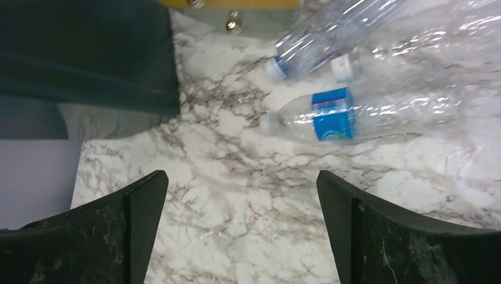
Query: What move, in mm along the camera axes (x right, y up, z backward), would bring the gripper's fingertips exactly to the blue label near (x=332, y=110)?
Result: (95, 54, -130)
